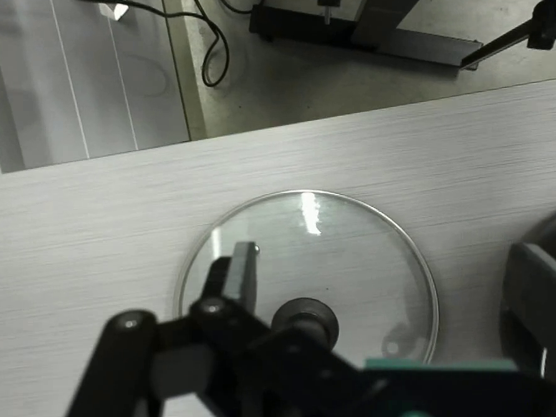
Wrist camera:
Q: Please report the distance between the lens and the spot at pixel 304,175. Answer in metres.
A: 0.419 m, roughly.
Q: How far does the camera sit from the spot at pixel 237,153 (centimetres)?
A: Close to 42.1 cm.
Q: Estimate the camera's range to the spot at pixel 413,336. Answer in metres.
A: The spot at pixel 413,336 sits about 0.436 m away.
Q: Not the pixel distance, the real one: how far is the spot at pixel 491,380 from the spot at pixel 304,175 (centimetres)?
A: 33.3 cm
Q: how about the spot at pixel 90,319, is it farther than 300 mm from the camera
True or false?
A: true
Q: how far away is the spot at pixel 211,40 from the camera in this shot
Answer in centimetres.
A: Close to 130.0 cm.
